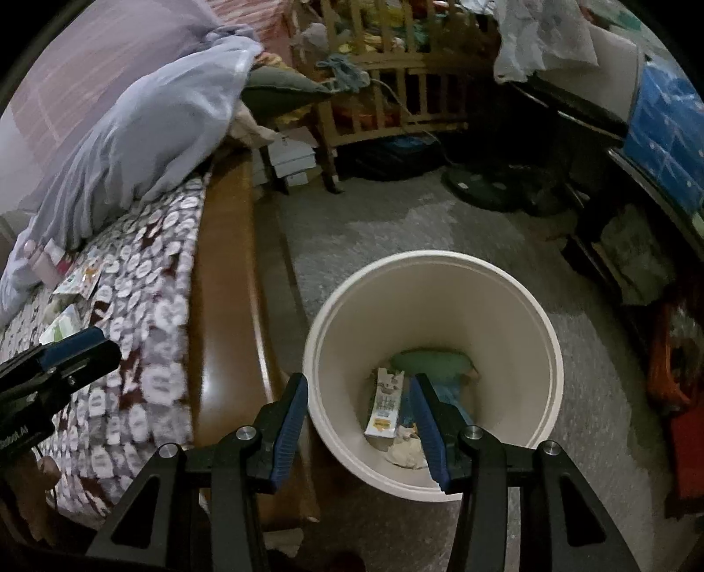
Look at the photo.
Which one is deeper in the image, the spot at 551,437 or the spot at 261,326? The spot at 551,437
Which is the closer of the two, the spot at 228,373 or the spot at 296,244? The spot at 228,373
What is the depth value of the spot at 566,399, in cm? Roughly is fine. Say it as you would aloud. Fifty centimetres
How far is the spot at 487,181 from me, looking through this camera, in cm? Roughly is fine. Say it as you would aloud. Eighty-nine centimetres
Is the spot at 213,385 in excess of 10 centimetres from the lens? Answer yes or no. Yes
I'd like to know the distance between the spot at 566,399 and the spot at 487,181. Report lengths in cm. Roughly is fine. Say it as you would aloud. Eighty-four centimetres
